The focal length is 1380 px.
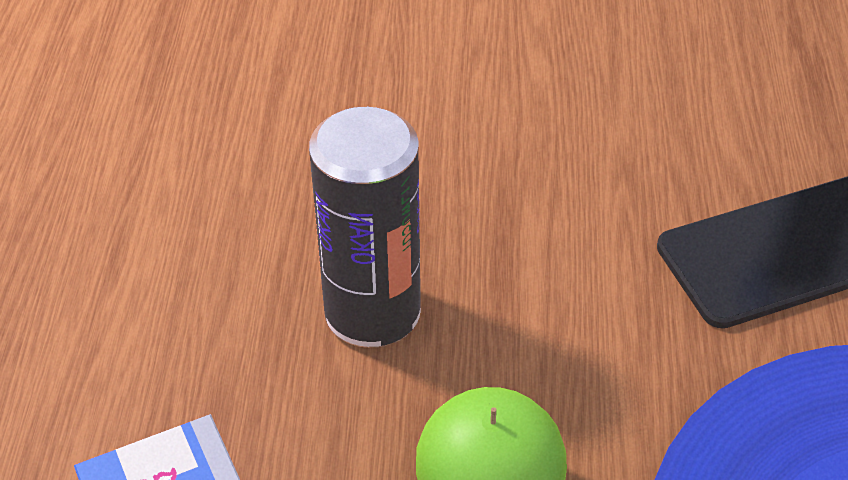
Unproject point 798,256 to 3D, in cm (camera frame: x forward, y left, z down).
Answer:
(78.2, -21.2, 0.9)

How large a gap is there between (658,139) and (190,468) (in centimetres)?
38.6

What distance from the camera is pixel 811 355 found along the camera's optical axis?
72.5 cm

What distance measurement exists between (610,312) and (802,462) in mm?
134

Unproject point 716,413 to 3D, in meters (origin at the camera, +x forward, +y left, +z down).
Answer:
(0.701, -0.149, 0.088)

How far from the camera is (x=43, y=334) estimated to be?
2.485 ft

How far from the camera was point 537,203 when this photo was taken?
0.823 meters

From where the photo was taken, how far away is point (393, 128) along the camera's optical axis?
2.202 ft

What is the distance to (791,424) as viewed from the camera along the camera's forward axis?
0.702m

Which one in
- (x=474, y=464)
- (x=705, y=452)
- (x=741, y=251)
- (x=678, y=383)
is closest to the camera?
(x=474, y=464)

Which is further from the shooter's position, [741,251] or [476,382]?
[741,251]

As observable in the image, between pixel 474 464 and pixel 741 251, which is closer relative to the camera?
pixel 474 464

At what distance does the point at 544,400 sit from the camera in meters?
0.725

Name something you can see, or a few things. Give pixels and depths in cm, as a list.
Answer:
- can (367, 224): 67.3 cm

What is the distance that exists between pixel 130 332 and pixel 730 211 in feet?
1.150

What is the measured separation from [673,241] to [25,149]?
400mm

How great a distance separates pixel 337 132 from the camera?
0.670 metres

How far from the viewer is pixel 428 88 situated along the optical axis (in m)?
0.893
